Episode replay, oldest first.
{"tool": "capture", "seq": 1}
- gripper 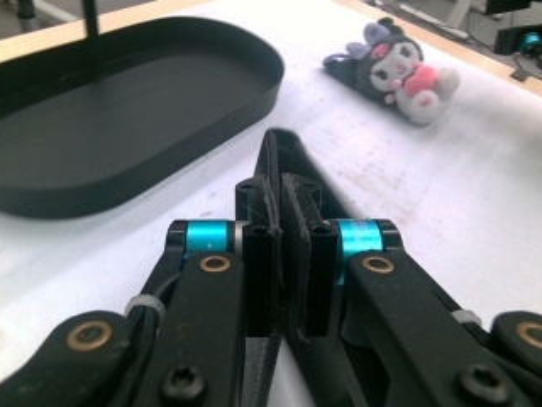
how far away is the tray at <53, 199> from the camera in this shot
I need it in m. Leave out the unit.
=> 0.210
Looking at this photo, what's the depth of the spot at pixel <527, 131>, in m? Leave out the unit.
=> 0.434
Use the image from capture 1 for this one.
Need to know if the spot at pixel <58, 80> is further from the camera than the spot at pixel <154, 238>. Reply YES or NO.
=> YES
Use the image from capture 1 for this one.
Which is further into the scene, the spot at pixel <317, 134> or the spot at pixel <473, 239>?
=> spot at pixel <317, 134>
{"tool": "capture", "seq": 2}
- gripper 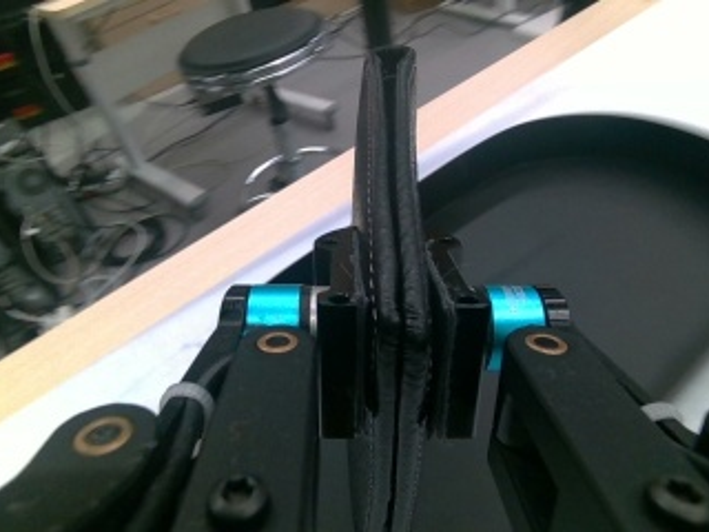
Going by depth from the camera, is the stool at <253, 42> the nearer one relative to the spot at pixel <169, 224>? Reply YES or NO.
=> YES
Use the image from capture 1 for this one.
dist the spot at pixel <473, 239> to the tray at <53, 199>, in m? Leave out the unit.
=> 0.302
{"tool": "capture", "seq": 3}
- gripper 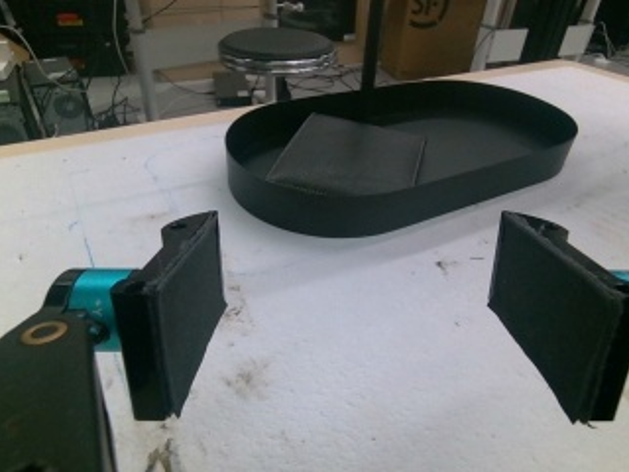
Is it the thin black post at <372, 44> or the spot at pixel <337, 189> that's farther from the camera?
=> thin black post at <372, 44>
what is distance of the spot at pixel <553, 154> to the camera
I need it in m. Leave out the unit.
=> 0.310
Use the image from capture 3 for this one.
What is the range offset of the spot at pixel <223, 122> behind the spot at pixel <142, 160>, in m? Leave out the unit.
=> 0.062
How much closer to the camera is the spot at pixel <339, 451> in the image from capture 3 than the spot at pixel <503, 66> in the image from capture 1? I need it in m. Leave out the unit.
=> 0.391
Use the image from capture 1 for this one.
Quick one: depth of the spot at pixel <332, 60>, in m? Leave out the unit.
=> 0.417
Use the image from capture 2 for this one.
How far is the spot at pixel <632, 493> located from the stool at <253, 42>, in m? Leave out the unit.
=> 1.045
